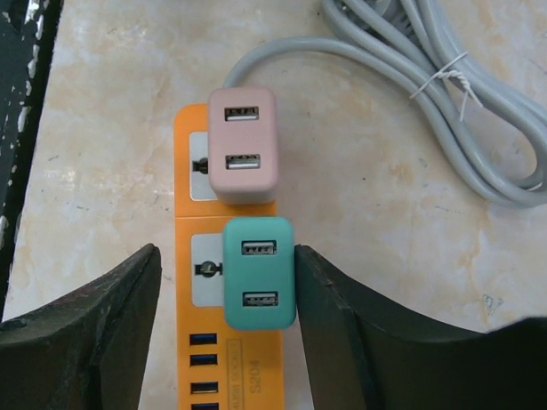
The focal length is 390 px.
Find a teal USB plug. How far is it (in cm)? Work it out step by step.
Position in the image: (258, 237)
Endpoints: (257, 217), (260, 329)
Span in pixels = sqrt((260 - 257)^2 + (329 - 217)^2) = 112 px
Physical span ≈ 3.9 cm
Distance from the camera = focal length * physical span / span in pixels = 390 * 3.9 / 112 = 13.6 cm
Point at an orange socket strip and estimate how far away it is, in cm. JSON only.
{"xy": [245, 376], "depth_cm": 17.5}
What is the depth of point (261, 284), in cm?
13.5
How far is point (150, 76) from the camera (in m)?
0.220
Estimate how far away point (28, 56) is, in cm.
21.7
